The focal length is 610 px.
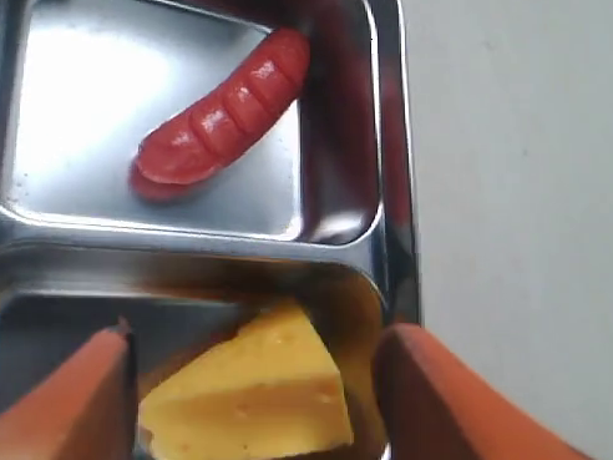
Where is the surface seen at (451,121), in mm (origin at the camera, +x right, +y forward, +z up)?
(75, 325, 57)

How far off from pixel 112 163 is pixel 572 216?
252 mm

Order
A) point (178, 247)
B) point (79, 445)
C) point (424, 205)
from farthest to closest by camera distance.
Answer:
point (424, 205) > point (178, 247) > point (79, 445)

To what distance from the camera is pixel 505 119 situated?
344 millimetres

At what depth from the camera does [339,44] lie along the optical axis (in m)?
0.257

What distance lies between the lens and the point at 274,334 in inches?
8.08

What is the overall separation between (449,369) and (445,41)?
10.67 inches

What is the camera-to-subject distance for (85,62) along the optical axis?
238 mm

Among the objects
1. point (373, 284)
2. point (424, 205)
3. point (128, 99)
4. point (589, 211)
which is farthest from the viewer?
point (589, 211)

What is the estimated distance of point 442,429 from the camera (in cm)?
9.2

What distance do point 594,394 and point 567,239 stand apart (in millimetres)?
80

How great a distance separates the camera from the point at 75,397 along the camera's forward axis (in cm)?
8.6

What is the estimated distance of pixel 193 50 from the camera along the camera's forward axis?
0.260m

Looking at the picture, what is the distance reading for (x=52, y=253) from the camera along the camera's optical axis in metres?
0.182

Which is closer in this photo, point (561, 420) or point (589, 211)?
point (561, 420)

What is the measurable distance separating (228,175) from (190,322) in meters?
0.063

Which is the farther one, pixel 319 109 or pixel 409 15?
pixel 409 15

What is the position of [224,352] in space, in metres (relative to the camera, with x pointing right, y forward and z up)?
(-0.027, 0.207, -0.041)

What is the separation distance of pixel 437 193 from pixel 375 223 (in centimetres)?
9.4

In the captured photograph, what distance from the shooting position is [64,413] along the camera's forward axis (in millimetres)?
82

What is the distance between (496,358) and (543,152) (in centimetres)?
12.3

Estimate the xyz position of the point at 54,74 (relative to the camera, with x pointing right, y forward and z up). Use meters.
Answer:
(-0.097, 0.231, 0.060)

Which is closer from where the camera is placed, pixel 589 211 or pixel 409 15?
pixel 409 15
